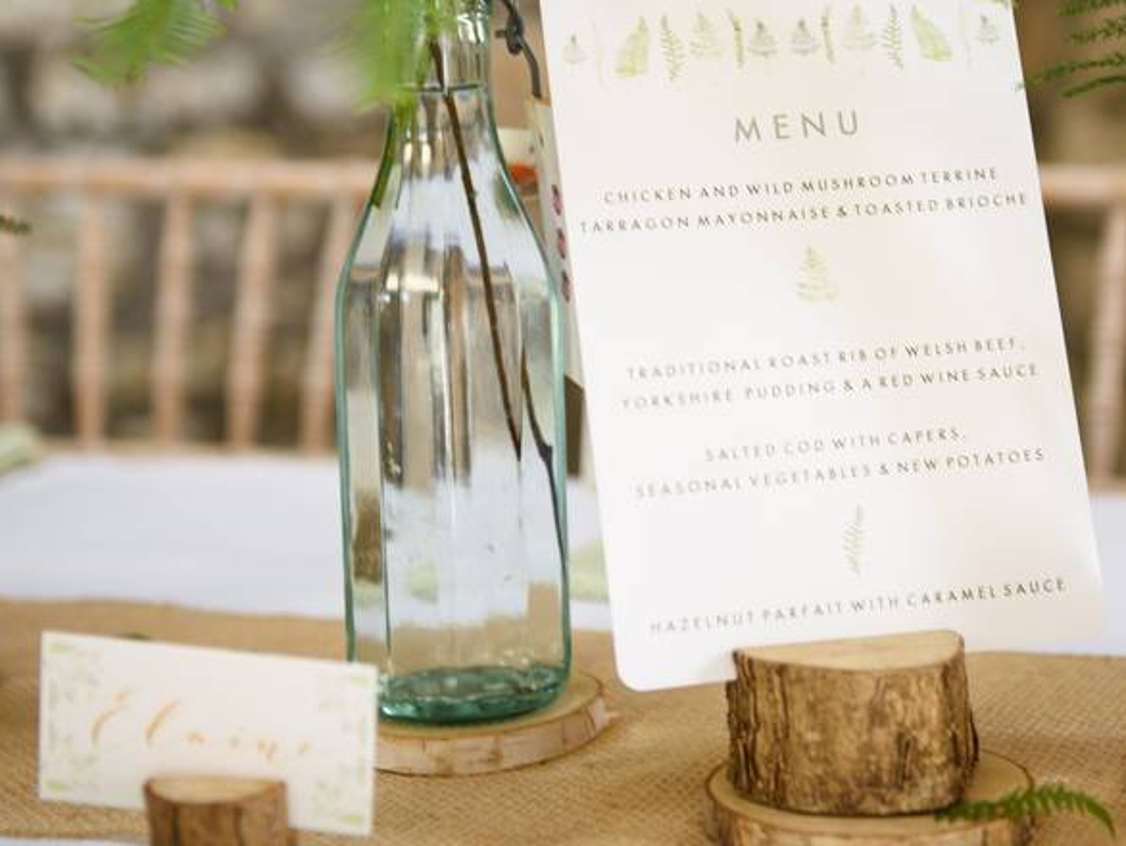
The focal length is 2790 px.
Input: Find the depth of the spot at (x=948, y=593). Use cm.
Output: 93.4 cm.
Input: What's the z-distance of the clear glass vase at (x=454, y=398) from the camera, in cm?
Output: 96.2 cm.
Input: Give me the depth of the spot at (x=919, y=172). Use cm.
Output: 96.1 cm.
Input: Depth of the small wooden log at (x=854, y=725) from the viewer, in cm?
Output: 86.8 cm.
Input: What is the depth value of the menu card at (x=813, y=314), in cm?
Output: 94.4 cm.
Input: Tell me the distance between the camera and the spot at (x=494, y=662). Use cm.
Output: 98.3 cm.
